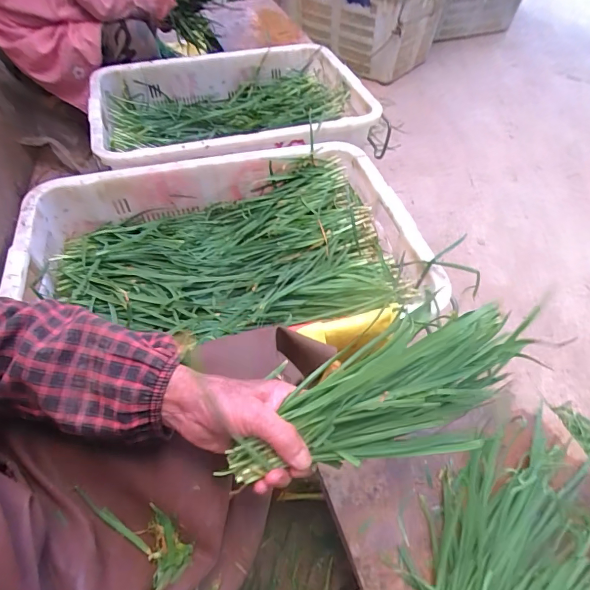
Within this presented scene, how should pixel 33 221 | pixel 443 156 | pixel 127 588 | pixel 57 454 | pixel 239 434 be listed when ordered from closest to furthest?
pixel 239 434, pixel 127 588, pixel 57 454, pixel 33 221, pixel 443 156

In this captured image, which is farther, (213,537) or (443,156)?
(443,156)

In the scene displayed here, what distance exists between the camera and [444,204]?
129.8 centimetres

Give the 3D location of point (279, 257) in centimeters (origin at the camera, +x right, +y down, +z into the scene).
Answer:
(-2.8, -7.1, 73.6)

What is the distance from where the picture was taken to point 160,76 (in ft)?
3.50

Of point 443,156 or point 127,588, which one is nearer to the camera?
point 127,588

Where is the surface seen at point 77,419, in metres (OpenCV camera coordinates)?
(-0.195, 0.112, 0.351)

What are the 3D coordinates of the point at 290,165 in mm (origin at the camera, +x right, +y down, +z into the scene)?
(-10, -274, 829)

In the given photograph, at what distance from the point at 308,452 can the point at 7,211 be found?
1178 mm

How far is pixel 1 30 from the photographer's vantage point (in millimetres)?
1015

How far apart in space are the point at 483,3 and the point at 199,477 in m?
2.50

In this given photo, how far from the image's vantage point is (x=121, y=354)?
0.35 m

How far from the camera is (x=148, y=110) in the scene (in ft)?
3.48

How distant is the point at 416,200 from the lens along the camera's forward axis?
1328 millimetres

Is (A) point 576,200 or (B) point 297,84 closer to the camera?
(B) point 297,84

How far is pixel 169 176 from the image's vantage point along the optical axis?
2.592 feet

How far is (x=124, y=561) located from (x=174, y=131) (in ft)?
3.21

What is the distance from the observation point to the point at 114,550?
396 millimetres

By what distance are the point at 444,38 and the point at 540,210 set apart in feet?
4.40

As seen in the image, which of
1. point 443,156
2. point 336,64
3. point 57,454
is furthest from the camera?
point 443,156

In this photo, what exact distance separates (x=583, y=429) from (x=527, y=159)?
3.445 ft

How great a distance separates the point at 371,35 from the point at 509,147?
2.530ft

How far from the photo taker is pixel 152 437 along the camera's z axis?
1.217 ft
